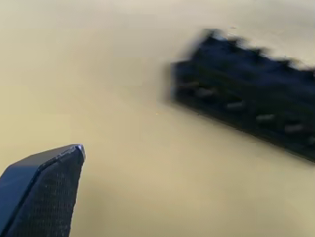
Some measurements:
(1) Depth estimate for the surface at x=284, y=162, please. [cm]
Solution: Roughly 19.0 centimeters.
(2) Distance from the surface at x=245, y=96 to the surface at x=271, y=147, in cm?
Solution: Roughly 3.4 centimeters.
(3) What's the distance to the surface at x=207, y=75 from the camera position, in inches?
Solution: Roughly 7.7 inches.
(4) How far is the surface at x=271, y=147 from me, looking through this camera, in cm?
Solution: Roughly 19.8 centimeters.
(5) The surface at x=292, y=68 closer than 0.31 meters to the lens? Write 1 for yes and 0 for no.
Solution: 1
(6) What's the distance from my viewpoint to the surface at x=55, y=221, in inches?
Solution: Roughly 3.2 inches.
